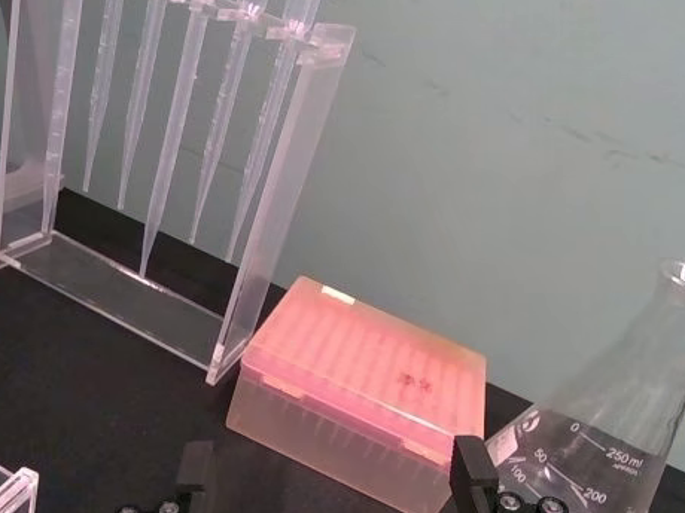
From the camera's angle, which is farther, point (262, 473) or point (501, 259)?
point (501, 259)

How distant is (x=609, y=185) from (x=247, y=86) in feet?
1.31

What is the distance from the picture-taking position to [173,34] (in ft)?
2.24

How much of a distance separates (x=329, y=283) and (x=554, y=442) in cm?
51.0

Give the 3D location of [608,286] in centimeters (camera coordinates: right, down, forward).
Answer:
(27.8, 3.2, 64.0)

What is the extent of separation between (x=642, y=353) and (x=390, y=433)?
0.11 metres

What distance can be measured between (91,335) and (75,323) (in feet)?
0.04

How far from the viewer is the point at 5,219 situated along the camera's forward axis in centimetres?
32.8

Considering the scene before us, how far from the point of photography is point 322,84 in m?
0.26

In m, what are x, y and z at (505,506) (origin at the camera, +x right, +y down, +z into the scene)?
(0.039, 0.060, 0.143)

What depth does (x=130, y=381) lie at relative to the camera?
29.3 centimetres

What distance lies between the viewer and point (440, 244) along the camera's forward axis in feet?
2.24

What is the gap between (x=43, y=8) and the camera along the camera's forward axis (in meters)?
0.28

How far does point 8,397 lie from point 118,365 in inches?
2.23

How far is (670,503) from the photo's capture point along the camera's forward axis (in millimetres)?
354

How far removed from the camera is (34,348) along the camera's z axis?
29.1cm

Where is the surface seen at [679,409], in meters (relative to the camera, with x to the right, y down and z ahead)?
(0.138, 0.063, 0.250)

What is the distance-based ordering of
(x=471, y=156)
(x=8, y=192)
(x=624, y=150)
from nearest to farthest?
(x=8, y=192), (x=624, y=150), (x=471, y=156)

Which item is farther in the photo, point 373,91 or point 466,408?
point 373,91

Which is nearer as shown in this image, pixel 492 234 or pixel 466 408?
pixel 466 408

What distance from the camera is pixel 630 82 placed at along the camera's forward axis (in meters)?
0.56

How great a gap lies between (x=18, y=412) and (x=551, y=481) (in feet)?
0.78

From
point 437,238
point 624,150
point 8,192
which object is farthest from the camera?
point 437,238
